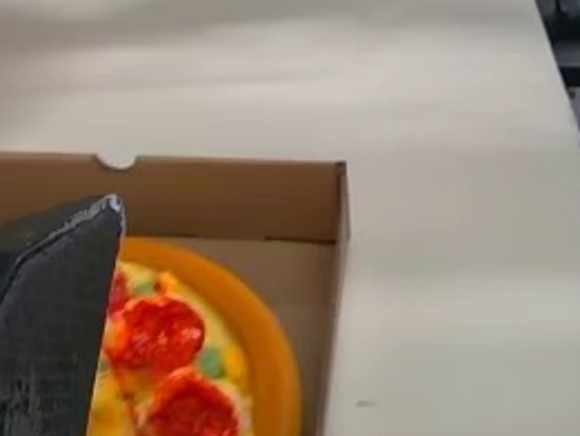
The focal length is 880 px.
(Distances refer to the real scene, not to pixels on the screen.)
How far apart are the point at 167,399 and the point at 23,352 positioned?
0.24 metres

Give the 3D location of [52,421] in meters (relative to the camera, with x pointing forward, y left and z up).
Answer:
(0.081, 0.021, -0.018)

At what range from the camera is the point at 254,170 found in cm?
36.4

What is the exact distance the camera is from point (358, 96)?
1.492 feet

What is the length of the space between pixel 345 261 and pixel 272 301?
0.03 meters

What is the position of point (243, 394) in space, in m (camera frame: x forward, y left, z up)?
(0.308, 0.015, -0.060)

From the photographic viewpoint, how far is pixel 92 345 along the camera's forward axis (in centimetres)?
9.4

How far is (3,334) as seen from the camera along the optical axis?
0.231 ft

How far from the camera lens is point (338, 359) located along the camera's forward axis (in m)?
0.34

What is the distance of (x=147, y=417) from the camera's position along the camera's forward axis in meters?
0.30

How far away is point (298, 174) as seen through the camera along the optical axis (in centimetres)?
36.1

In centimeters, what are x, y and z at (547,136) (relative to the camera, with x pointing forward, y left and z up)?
(41.9, -12.7, 4.0)

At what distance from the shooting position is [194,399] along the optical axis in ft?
0.99

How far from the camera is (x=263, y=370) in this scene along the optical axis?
312 millimetres
